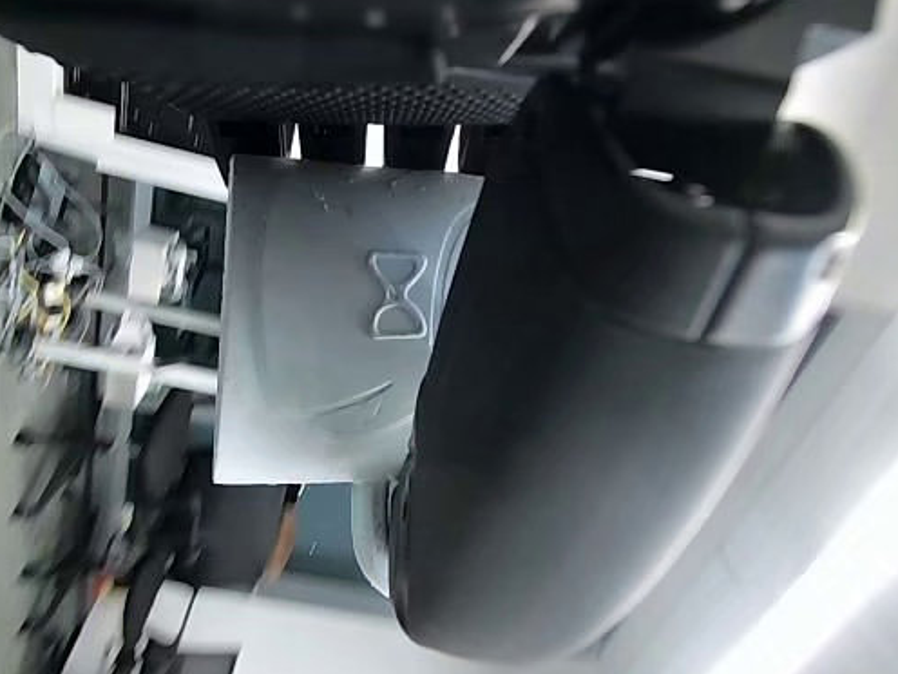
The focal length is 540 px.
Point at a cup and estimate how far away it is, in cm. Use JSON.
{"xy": [335, 308], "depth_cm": 10.0}
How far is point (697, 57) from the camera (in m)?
0.05
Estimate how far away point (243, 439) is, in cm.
10.6
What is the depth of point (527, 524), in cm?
6.1
